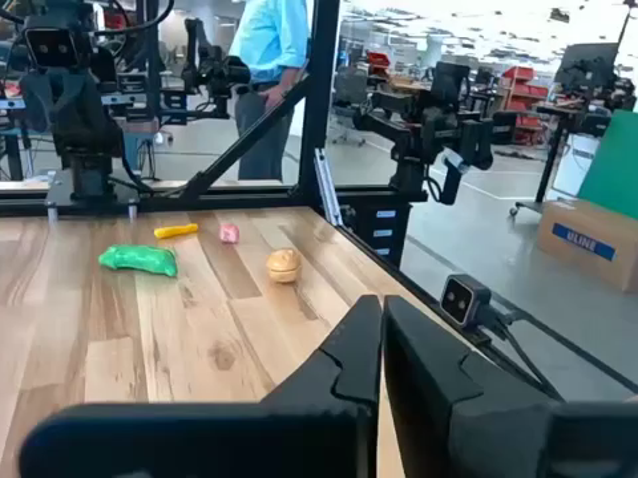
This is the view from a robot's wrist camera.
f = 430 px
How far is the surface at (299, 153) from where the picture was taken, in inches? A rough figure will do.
around 32in
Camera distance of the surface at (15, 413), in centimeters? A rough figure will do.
around 32cm
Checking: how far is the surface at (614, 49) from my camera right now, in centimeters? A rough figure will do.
around 272cm
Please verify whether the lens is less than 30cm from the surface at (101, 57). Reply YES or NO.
NO
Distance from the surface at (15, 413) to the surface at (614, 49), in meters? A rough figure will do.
around 3.53m
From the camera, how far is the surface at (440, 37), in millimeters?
around 3903mm
